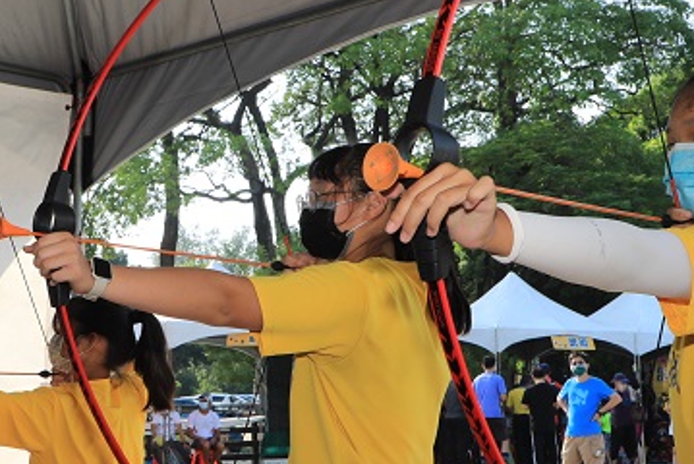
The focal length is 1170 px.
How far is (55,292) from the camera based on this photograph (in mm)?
1577

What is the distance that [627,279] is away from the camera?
4.02 ft

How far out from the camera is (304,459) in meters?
1.88

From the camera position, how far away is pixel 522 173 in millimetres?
19949

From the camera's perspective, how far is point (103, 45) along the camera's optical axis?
3951 millimetres

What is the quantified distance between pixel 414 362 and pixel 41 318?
2.48 metres

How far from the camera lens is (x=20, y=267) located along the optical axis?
4.01 m

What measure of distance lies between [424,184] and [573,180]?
61.6ft

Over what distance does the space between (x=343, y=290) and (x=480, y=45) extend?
1815 centimetres

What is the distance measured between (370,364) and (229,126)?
55.6 ft

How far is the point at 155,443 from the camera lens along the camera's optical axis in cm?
1448

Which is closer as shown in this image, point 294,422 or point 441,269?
point 441,269

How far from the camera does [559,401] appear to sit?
11522 mm

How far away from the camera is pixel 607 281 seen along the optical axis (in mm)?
1225

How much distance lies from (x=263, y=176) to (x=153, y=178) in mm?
1871

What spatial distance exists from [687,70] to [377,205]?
19604mm

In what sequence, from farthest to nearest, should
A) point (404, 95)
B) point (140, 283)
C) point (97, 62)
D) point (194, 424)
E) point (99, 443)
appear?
1. point (404, 95)
2. point (194, 424)
3. point (97, 62)
4. point (99, 443)
5. point (140, 283)

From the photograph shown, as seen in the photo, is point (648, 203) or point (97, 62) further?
point (648, 203)

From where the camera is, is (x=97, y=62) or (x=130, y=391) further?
(x=97, y=62)

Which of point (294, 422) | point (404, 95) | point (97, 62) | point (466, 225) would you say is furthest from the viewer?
point (404, 95)

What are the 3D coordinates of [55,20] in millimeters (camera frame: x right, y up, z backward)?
(-956, 699, -3812)

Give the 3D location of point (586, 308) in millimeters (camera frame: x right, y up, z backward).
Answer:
(4228, -1402, -22094)

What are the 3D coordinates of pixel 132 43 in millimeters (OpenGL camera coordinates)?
(-719, 633, -3925)
